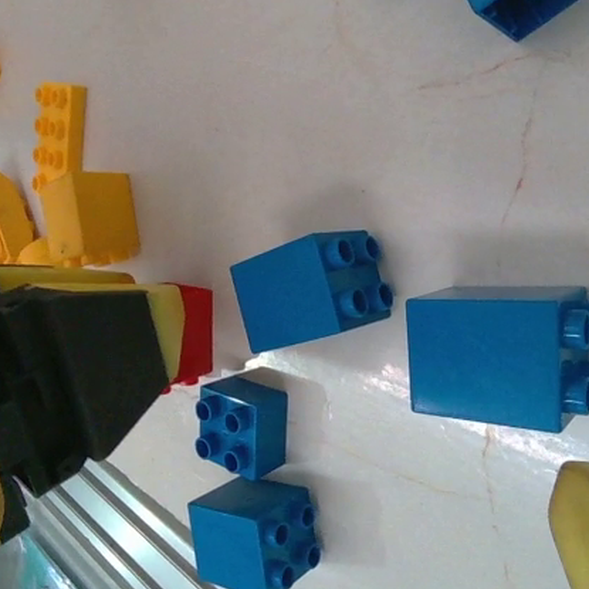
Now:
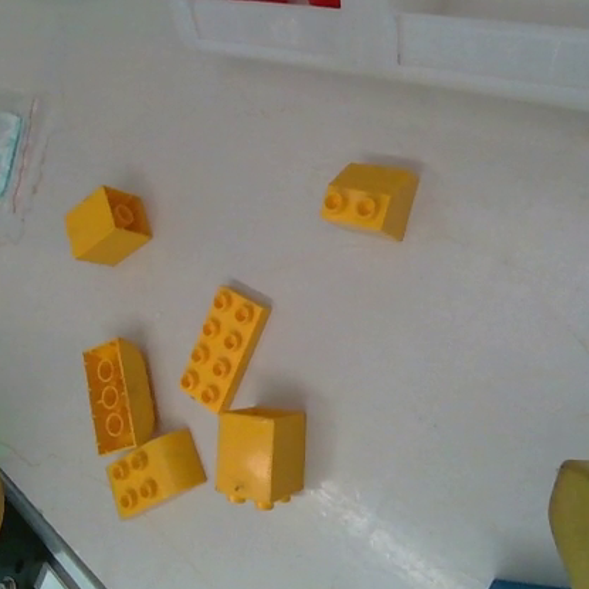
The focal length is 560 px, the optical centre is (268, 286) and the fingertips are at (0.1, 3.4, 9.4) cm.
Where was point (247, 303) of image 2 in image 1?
[60, 86]
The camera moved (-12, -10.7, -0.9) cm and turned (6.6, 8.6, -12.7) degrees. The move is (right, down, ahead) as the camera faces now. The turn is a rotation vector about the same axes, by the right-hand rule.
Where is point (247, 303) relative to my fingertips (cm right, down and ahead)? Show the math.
In image 1: (60, 86)
Lens distortion: small
Without the rotation = (60, 86) rotated by (-6.6, -8.6, 12.7) degrees = (14, 95)
Shift in x = 14 - 247 = -233 px
Pixels from centre = 14 - 268 = -254 px
Depth = (focal length × move right - pixels from centre × move ahead) / shift = (560 × (-12) - (-254) × (-0.9)) / (-233) = (-6720 - 228.6) / (-233) = -6948.6 / (-233) = 29.8 cm
Right of the camera = (x - centre x) × depth / focal length = (247 - 268) × 29.8 / 560 = -1.1 cm
Down from the camera = (y - centre y) × depth / focal length = (303 - 286) × 29.8 / 560 = 0.9 cm
Offset = (right, down, depth) - fingertips = (-1.1, 0.9, 29.8) - (0.1, 3.4, 9.4) = (-1.2, -2.5, 20.4) cm
Is that point where the fingertips would close? no
